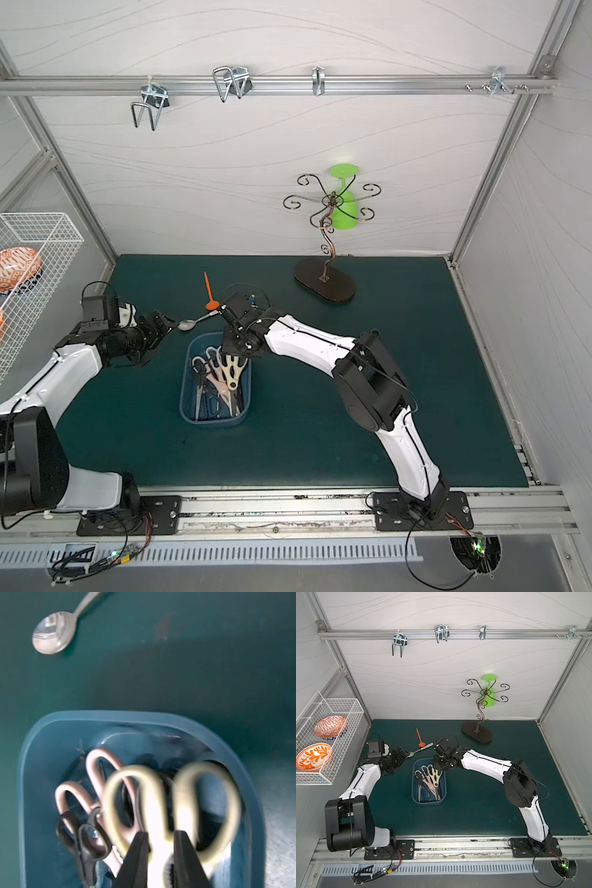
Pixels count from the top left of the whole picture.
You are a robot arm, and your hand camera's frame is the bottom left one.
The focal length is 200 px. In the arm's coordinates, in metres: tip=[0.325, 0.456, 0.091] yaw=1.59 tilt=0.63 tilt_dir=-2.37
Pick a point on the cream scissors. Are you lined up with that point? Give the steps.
Cream scissors: at (152, 801)
Spot straight below the gripper: (177, 817)
Error right in the picture: about -0.016 m
Error up in the picture: about 0.008 m
Picture right, in the arm's axes = (cos(yaw), sin(yaw)) = (cos(1.59), sin(1.59)) = (-0.019, 1.000)
Picture up, in the arm's axes = (-sin(yaw), cos(yaw)) = (-1.000, -0.019)
Move = error right * picture right + error up * picture up = -0.016 * (-0.019, 1.000) + 0.008 * (-1.000, -0.019) = (-0.008, -0.016) m
Goal = tip + move = (0.325, 0.456) + (-0.008, -0.016) = (0.317, 0.440) m
Distance to move = sqrt((-0.008)^2 + (-0.016)^2) = 0.018 m
Lined up (within 0.02 m)? 0.018 < 0.02, so yes
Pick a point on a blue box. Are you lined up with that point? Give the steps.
Blue box: at (29, 779)
Spot straight below the gripper: (177, 817)
Error right in the picture: about -0.105 m
Error up in the picture: about 0.016 m
Picture right, in the arm's axes = (cos(yaw), sin(yaw)) = (cos(1.59), sin(1.59)) = (-0.019, 1.000)
Picture up, in the arm's axes = (-sin(yaw), cos(yaw)) = (-1.000, -0.019)
Move = error right * picture right + error up * picture up = -0.105 * (-0.019, 1.000) + 0.016 * (-1.000, -0.019) = (-0.014, -0.105) m
Goal = tip + move = (0.325, 0.456) + (-0.014, -0.105) = (0.311, 0.351) m
Distance to move = sqrt((-0.014)^2 + (-0.105)^2) = 0.106 m
Lined up (within 0.02 m)? 0.106 >= 0.02, so no
